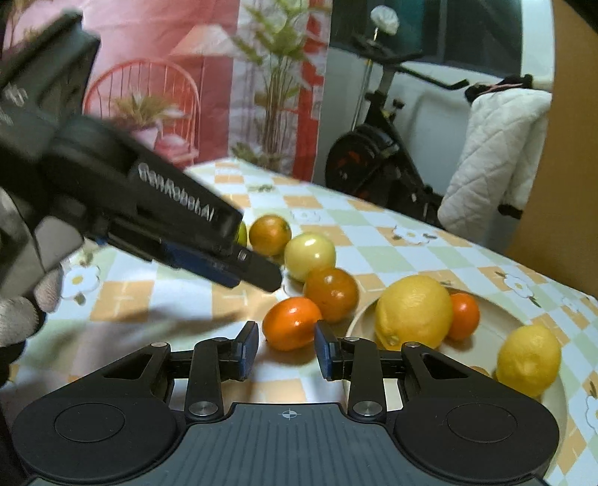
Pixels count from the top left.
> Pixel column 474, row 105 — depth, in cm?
63.9
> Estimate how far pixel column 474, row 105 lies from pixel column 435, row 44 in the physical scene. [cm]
81.2
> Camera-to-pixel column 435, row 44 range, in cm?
101.6
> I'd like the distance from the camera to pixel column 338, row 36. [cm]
123.1
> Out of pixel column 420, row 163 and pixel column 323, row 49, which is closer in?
pixel column 323, row 49
